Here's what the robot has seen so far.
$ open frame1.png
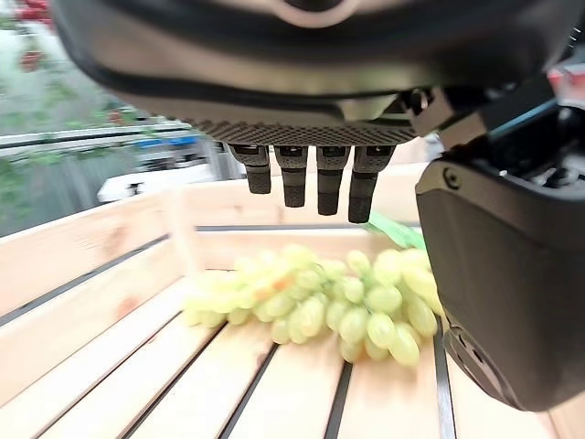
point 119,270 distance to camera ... 0.334 m.
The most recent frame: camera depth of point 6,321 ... 0.241 m.
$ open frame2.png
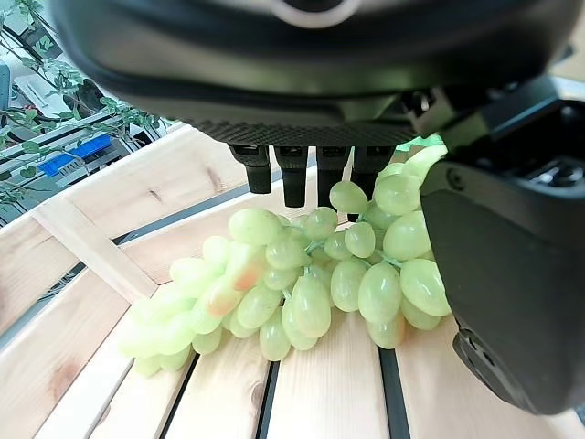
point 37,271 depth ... 0.258 m.
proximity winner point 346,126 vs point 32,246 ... Point 346,126.
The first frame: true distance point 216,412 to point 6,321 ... 0.219 m.
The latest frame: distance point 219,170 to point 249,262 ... 0.117 m.
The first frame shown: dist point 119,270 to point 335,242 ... 0.262 m.
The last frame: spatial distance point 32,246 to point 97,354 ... 0.121 m.
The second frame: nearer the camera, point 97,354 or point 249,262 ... Point 249,262.
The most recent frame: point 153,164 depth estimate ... 0.245 m.
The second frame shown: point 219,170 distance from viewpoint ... 0.240 m.
